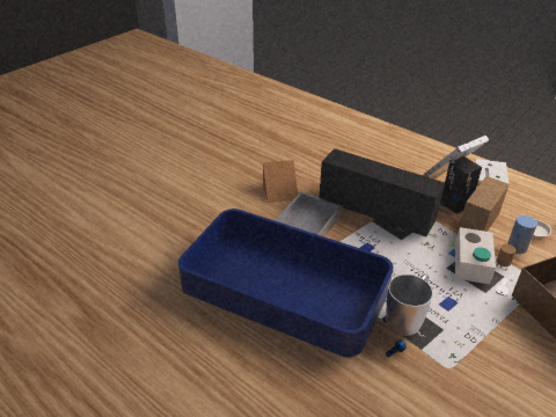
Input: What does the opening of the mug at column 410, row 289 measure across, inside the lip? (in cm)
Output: 7
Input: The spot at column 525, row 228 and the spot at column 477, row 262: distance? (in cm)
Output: 13
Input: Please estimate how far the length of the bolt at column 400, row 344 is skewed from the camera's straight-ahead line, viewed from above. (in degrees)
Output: 53
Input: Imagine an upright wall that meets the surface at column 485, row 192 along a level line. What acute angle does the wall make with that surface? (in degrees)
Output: 90
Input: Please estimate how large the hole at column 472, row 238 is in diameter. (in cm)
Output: 3
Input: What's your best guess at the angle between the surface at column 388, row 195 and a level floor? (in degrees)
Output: 90
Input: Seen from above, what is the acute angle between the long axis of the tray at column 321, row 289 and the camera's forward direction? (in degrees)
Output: 64
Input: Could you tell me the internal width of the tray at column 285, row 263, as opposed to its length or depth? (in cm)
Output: 19
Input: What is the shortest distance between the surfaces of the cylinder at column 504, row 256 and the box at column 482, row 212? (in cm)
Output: 5
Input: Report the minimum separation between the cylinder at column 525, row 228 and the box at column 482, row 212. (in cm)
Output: 5
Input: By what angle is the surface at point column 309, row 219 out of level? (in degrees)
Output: 0
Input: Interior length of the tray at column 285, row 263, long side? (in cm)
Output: 35
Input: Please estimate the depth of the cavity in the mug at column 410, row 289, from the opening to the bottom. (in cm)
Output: 8
